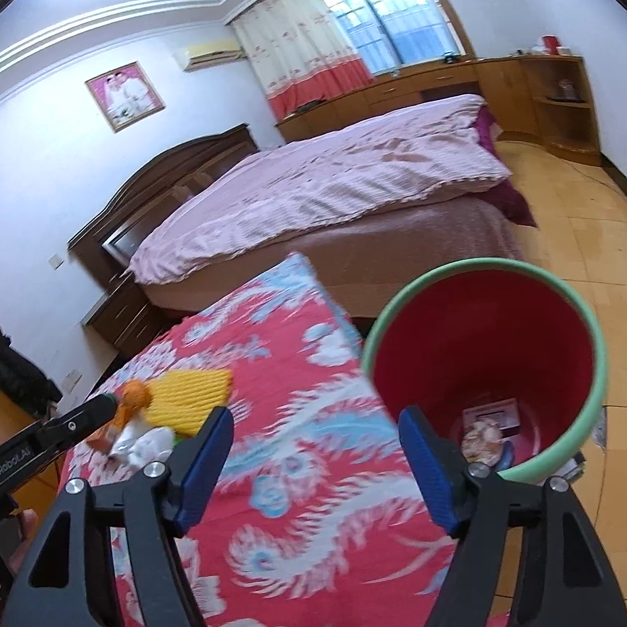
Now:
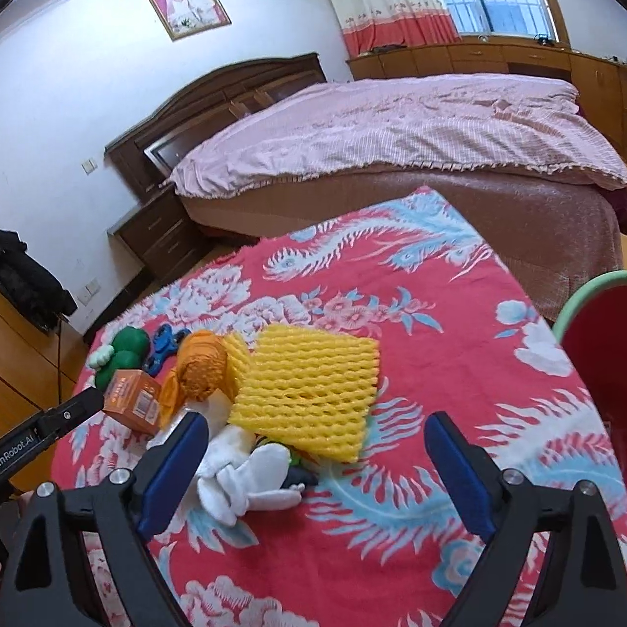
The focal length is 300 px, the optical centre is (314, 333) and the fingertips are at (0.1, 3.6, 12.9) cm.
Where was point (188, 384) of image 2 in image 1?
[125, 405]
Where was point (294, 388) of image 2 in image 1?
[179, 400]
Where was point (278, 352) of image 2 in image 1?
[173, 383]
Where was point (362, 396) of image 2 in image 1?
[215, 400]
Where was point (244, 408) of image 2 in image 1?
[152, 412]
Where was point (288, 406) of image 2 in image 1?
[175, 410]
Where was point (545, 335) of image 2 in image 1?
[335, 341]
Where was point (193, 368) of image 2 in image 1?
[127, 396]
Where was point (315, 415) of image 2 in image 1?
[189, 413]
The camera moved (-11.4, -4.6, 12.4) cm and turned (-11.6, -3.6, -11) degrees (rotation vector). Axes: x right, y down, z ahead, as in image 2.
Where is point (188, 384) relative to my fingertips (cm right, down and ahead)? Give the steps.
Match in image 1: (125, 405)
Lens distortion: too large to triangulate
Estimated depth ≈ 15.6 cm
Right of the camera ≈ -7.1 cm
Down from the camera ≈ 2.8 cm
Offset = (right, down, depth) - fingertips = (-7.1, 2.8, 15.6) - (0.1, 3.6, 12.9) = (-7.2, -0.8, 2.7) cm
Would closing now pinch that exact spot? no
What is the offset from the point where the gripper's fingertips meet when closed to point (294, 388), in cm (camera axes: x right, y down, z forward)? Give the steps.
Match in image 1: (179, 400)
Lens distortion: too large to triangulate
Estimated depth ≈ 17.0 cm
Right of the camera = (x - centre x) × depth / focal length = (294 - 314) × 17.0 / 300 = -1.1 cm
Down from the camera = (y - centre y) × depth / focal length = (388 - 333) × 17.0 / 300 = 3.1 cm
Offset = (right, down, depth) - fingertips = (-1.1, 3.1, 17.0) - (0.1, 3.6, 12.9) = (-1.2, -0.5, 4.1) cm
Would closing now pinch that exact spot? no
